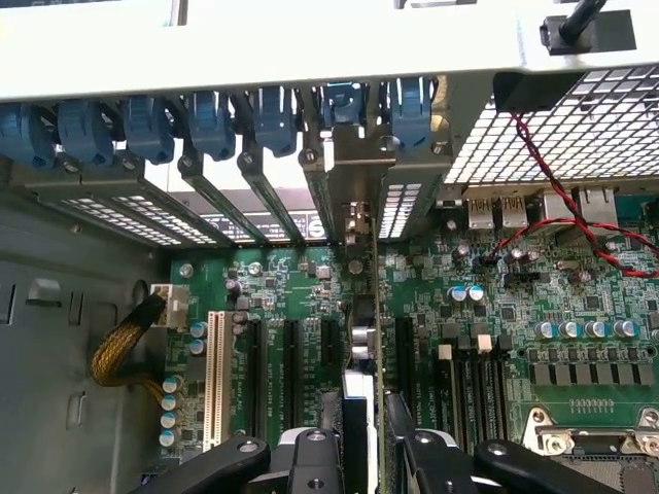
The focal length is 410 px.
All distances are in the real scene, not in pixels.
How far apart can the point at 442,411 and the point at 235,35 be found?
0.649 feet

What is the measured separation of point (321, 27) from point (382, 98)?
3.7 cm

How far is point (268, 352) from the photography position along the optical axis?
0.227 meters

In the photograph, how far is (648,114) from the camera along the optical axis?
0.140 m

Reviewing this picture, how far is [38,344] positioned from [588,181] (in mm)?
252

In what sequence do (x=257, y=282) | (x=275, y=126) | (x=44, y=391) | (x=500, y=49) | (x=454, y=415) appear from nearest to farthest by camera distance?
1. (x=500, y=49)
2. (x=275, y=126)
3. (x=44, y=391)
4. (x=454, y=415)
5. (x=257, y=282)

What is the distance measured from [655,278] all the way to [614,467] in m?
0.102

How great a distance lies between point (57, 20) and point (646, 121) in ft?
1.070

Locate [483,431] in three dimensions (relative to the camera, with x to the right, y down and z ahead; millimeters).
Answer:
(80, 93, 209)

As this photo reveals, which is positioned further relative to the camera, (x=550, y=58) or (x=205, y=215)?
(x=205, y=215)

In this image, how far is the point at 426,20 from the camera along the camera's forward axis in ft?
0.297

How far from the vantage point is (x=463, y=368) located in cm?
21.3

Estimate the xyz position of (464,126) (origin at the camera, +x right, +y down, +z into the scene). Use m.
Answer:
(0.048, -0.044, 0.142)

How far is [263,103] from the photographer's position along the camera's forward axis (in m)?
0.119

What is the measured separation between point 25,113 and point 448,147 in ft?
0.432

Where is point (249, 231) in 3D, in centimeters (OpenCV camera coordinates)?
(-4.0, -1.1, 20.7)

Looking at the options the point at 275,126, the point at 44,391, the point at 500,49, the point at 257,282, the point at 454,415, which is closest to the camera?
the point at 500,49

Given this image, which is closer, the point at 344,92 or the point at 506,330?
the point at 344,92

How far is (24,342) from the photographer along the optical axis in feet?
0.475

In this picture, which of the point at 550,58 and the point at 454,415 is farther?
the point at 454,415

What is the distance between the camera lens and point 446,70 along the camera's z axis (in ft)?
0.291

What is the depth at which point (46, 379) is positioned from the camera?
6.09 inches

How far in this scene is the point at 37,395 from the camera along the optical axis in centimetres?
15.0
